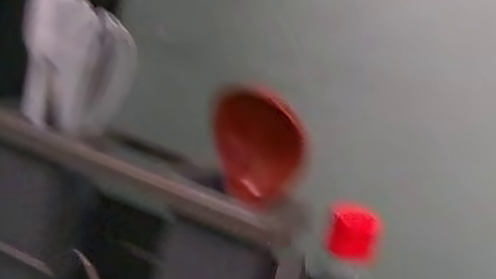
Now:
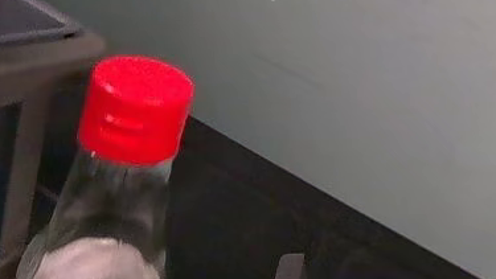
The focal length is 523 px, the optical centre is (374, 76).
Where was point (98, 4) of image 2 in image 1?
hidden
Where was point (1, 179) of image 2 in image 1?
out of view
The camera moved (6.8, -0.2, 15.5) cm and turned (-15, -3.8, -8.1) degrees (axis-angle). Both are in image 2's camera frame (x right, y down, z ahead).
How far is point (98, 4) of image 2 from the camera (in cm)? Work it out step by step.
In image 1: hidden, so can't triangulate
Estimated depth: about 84.1 cm
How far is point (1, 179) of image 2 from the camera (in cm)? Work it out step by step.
In image 1: out of view, so can't triangulate
Estimated depth: about 17.4 cm
